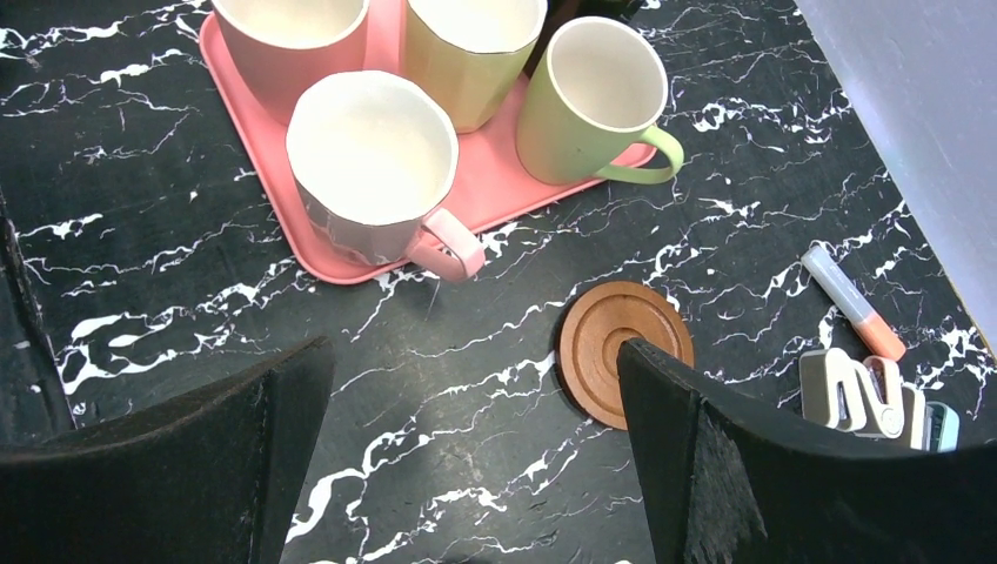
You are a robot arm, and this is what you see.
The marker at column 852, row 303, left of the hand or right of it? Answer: Right
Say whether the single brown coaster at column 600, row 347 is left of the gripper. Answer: No
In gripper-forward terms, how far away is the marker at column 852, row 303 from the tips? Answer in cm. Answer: Roughly 18.4 cm
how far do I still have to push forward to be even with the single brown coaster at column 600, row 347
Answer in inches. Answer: Roughly 4.8 in
